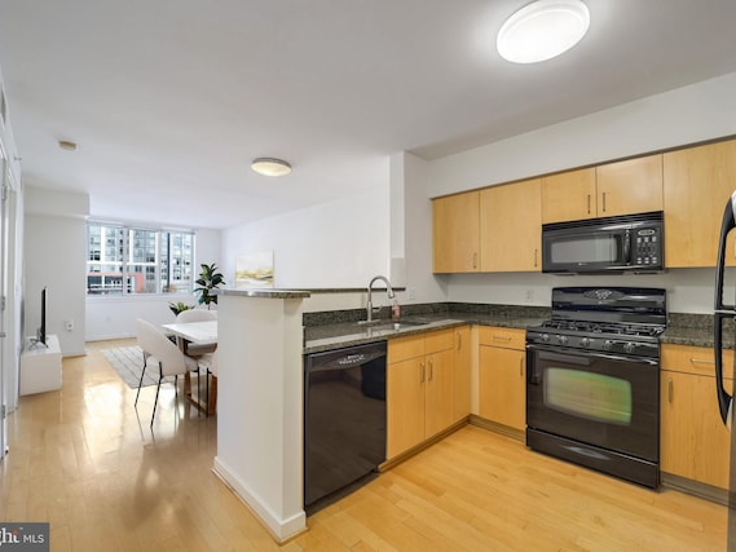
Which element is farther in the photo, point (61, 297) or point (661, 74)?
point (61, 297)

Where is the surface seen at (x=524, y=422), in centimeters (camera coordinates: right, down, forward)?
(119, 111, 261)

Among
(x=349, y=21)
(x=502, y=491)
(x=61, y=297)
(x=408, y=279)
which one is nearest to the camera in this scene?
(x=349, y=21)

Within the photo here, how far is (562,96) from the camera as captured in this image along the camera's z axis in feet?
7.61

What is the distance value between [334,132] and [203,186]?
2.63 m

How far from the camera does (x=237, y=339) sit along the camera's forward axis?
6.83 ft

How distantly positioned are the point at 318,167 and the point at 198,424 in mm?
2831

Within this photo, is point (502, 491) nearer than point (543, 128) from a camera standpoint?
Yes

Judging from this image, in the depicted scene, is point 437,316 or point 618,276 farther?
point 437,316

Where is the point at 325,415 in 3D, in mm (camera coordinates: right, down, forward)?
(-229, 756, 1885)

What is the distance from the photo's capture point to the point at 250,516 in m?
1.86

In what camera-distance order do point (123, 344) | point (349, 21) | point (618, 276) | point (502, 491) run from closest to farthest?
point (349, 21) → point (502, 491) → point (618, 276) → point (123, 344)

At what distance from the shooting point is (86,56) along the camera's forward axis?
1.97m

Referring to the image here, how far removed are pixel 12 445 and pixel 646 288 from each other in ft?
15.8

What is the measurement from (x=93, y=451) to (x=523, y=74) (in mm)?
3865

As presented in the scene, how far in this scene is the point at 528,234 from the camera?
9.45 ft

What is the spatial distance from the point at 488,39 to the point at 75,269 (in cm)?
650

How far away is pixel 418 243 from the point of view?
342 cm

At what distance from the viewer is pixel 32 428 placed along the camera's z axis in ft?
9.56

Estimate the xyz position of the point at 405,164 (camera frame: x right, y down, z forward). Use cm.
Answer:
(37, -108, 336)

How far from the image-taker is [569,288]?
2873mm

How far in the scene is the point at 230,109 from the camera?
2579 millimetres

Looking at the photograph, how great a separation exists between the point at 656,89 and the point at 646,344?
165 centimetres
